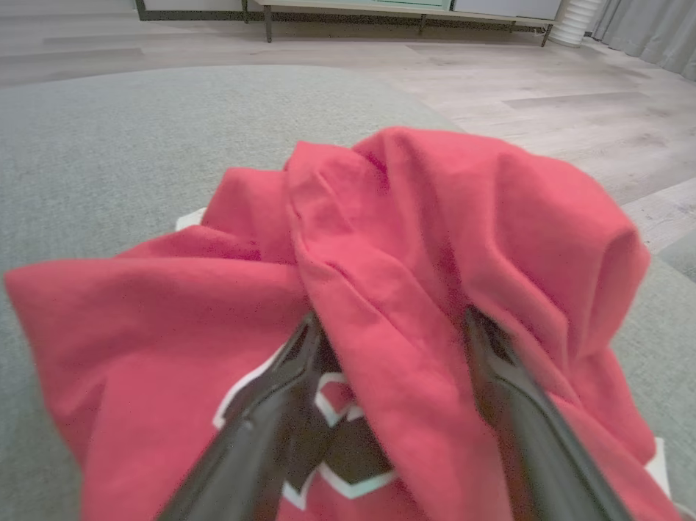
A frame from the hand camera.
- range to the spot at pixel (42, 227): 19.5 centimetres
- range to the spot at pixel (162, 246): 12.7 centimetres
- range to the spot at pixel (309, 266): 10.3 centimetres
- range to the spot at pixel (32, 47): 146.4 centimetres
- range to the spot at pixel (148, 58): 144.5 centimetres
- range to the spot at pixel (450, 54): 192.8 centimetres
